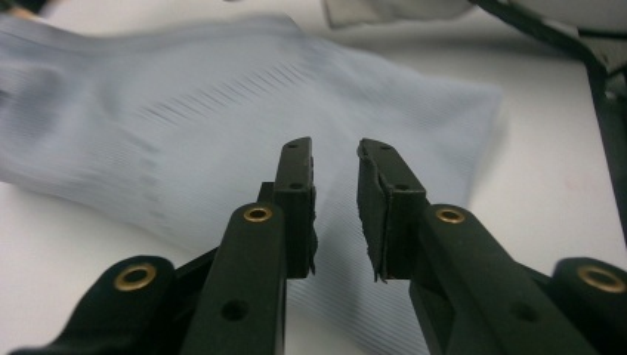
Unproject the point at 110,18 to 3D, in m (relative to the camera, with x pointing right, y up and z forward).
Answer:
(-0.200, 0.157, 0.313)

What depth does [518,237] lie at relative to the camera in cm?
14.6

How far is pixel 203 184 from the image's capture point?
0.478 ft

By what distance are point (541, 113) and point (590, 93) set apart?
0.039 m

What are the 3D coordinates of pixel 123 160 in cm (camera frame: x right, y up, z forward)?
(-8.9, 0.8, 15.0)

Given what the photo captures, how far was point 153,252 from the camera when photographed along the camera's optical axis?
6.10 inches

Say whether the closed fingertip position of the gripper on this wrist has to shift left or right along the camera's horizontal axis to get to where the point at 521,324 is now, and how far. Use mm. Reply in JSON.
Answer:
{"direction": "right", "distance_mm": 18}

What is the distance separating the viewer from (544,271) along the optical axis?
0.446 ft

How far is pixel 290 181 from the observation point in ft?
0.261

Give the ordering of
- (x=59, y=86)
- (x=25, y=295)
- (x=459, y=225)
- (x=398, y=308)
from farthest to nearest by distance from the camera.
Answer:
(x=59, y=86)
(x=25, y=295)
(x=398, y=308)
(x=459, y=225)

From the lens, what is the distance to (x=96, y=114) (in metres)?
0.167

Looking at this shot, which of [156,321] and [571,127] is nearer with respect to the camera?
[156,321]

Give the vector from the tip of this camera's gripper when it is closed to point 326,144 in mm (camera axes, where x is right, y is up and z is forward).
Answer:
(-3, 19, 56)

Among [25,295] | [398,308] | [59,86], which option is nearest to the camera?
[398,308]

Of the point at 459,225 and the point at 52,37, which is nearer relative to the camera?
the point at 459,225

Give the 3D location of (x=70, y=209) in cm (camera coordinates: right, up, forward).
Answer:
(-13.5, -1.8, 17.6)

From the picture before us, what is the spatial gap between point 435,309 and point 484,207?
4.42 inches

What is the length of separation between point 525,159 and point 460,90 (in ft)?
0.168

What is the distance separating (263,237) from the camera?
6.3cm

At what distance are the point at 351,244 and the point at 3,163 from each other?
173 mm

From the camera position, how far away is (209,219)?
0.142 metres

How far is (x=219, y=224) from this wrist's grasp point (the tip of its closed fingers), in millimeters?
63

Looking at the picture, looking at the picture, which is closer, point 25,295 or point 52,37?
point 25,295

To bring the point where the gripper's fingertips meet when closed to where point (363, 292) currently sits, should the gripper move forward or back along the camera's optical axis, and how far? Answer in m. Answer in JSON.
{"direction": "forward", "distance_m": 0.022}

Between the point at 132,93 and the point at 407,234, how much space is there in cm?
16.8

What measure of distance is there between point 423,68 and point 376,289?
0.162 meters

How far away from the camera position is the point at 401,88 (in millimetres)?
186
